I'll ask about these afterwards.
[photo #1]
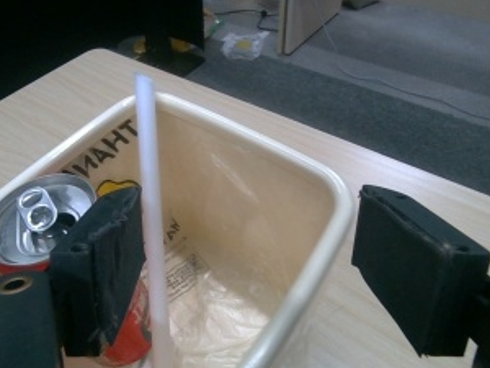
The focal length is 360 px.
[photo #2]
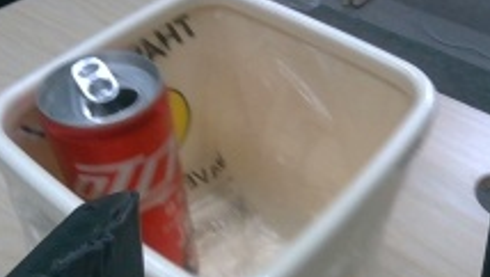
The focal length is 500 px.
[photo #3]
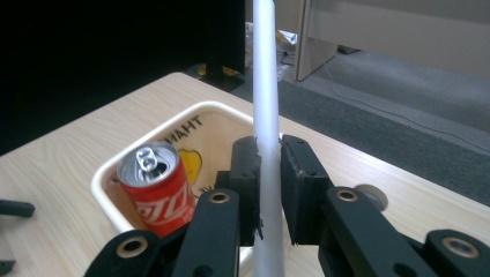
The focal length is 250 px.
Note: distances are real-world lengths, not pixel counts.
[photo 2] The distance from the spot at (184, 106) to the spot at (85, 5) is 0.32 m.
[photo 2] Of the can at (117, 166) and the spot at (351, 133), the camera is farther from the spot at (351, 133).
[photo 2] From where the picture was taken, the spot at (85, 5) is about 0.57 m away.
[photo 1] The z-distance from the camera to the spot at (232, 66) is 1.64 m.
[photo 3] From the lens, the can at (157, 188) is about 0.21 m away.
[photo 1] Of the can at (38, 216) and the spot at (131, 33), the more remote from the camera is the spot at (131, 33).
